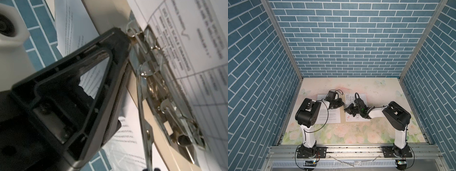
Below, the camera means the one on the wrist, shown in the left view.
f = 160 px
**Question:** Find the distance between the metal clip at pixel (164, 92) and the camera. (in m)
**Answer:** 0.095 m

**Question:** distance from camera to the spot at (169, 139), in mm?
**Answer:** 112 mm

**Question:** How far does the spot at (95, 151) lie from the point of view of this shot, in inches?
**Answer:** 5.0 in

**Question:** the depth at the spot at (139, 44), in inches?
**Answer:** 3.8 in

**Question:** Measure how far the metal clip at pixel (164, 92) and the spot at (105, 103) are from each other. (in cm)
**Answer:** 4.0 cm

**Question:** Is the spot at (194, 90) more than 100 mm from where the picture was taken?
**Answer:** No

